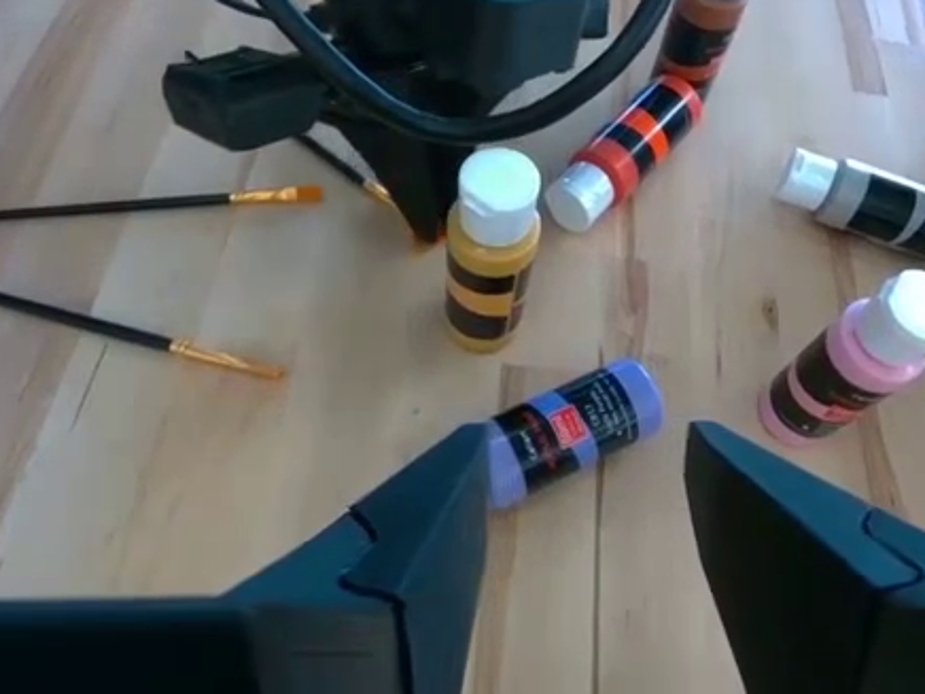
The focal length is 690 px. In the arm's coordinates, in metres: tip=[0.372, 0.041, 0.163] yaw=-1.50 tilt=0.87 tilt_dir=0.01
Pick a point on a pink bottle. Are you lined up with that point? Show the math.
Pink bottle: at (849, 357)
Spot straight below the gripper: (531, 613)
Error right in the picture ≈ 0.109 m
Error up in the picture ≈ 0.077 m
Picture right, in the arm's axes = (cos(yaw), sin(yaw)) = (cos(-1.50), sin(-1.50)) = (0.071, -0.997)
Picture up, in the arm's axes = (-sin(yaw), cos(yaw)) = (0.997, 0.071)
Move = error right * picture right + error up * picture up = 0.109 * (0.071, -0.997) + 0.077 * (0.997, 0.071) = (0.085, -0.103) m
Target = tip + move = (0.372, 0.041) + (0.085, -0.103) = (0.457, -0.062) m
Length of the move = sqrt(0.085^2 + (-0.103)^2) = 0.134 m
Lined up (within 0.02 m)? 0.134 >= 0.02, so no
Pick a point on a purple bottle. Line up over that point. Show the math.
Purple bottle: at (573, 425)
Spot straight below the gripper: (531, 613)
Error right in the picture ≈ 0.013 m
Error up in the picture ≈ 0.062 m
Picture right, in the arm's axes = (cos(yaw), sin(yaw)) = (cos(-1.50), sin(-1.50)) = (0.071, -0.997)
Picture up, in the arm's axes = (-sin(yaw), cos(yaw)) = (0.997, 0.071)
Move = error right * picture right + error up * picture up = 0.013 * (0.071, -0.997) + 0.062 * (0.997, 0.071) = (0.063, -0.009) m
Target = tip + move = (0.372, 0.041) + (0.063, -0.009) = (0.435, 0.032) m
Length of the move = sqrt(0.063^2 + (-0.009)^2) = 0.064 m
Lined up before moving (within 0.02 m)? 0.064 >= 0.02, so no
